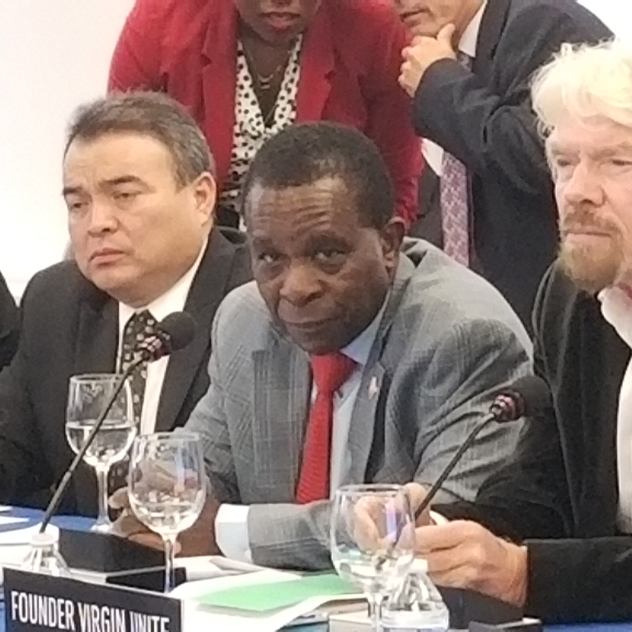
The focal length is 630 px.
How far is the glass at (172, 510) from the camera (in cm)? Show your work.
Edge pixels: (167, 433), (167, 593)
Physical span ≈ 17.2 cm
Apparent span = 593 - 433 = 160 px
Distance = focal length × physical span / apparent span = 630 × 17.2 / 160 = 67.7 cm
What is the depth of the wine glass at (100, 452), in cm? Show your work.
Edge pixels: (100, 374), (100, 531)
Physical span ≈ 18.7 cm
Apparent span = 531 - 374 = 157 px
Distance = focal length × physical span / apparent span = 630 × 18.7 / 157 = 75.0 cm
